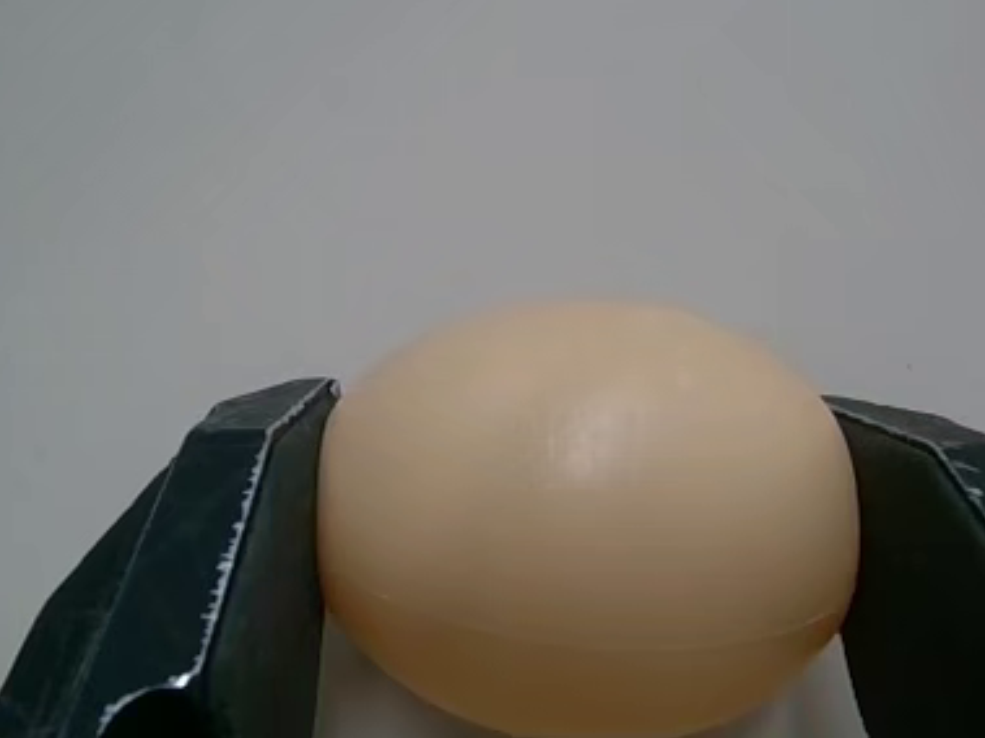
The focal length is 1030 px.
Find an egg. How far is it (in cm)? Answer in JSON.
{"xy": [591, 505], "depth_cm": 7.6}
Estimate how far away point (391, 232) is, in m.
0.115
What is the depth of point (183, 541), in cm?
7.0
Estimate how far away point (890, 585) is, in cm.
8.4
